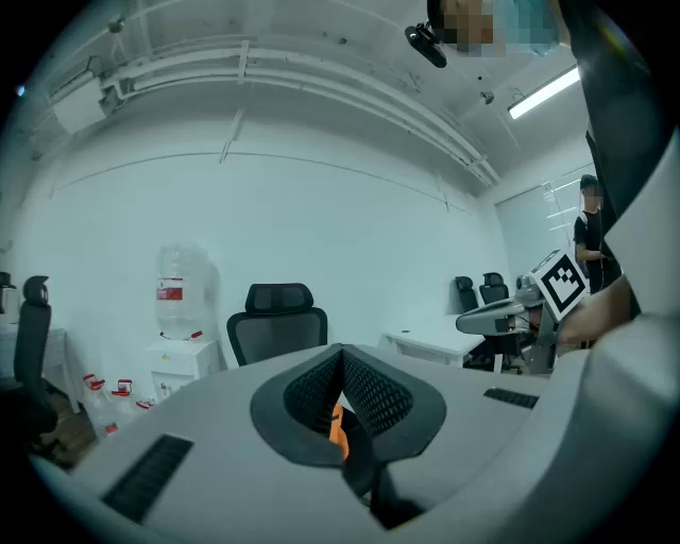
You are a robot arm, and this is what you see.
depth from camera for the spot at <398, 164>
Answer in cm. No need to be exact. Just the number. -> 169
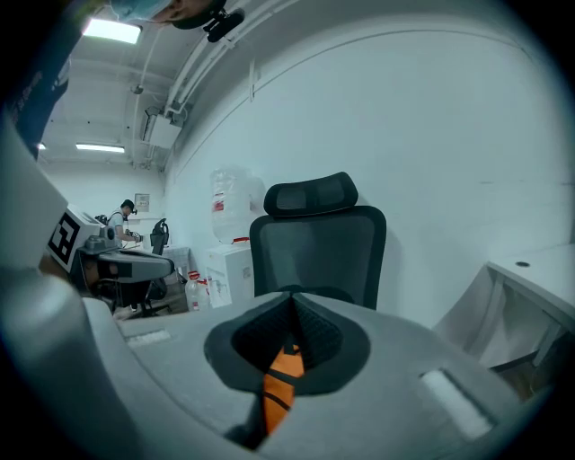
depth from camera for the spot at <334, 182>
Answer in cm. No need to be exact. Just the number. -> 50
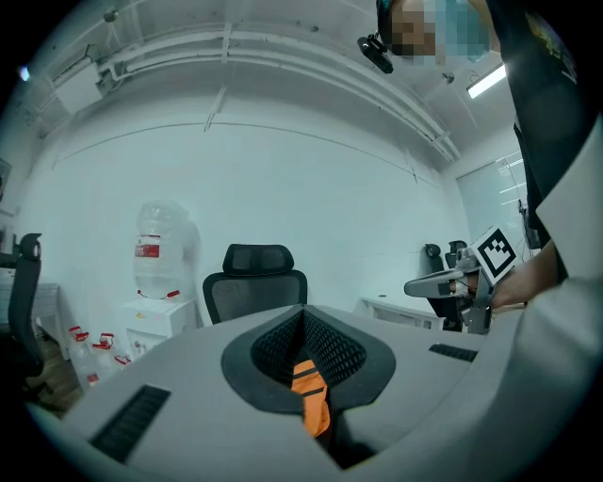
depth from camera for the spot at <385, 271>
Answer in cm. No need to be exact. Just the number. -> 115
